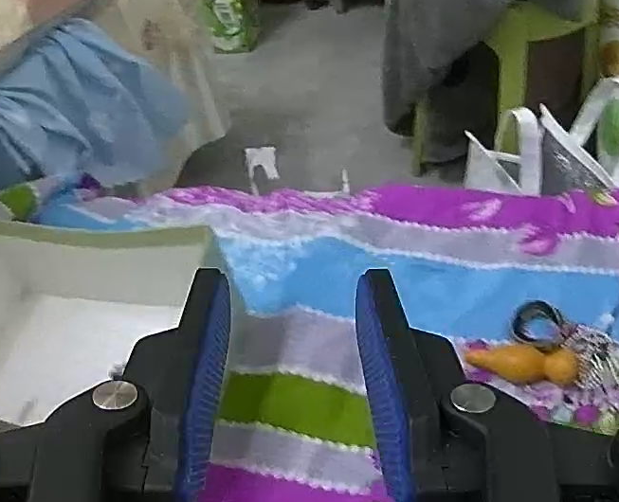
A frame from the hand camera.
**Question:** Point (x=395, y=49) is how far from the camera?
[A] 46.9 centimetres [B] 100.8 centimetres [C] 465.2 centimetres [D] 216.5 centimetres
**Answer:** B

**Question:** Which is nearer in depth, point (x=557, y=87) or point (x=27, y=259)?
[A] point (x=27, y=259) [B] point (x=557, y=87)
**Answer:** A

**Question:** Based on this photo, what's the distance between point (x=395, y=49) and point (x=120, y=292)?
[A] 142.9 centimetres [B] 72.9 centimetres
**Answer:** B

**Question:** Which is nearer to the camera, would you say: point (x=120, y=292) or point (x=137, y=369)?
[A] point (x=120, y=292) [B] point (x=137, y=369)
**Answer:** B

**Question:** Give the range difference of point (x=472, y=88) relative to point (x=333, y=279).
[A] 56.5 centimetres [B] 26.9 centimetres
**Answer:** A

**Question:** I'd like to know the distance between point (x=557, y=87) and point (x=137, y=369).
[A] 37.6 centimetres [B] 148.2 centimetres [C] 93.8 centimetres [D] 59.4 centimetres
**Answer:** C

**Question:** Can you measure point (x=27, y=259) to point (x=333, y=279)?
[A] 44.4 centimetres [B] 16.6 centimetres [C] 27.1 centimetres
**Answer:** C

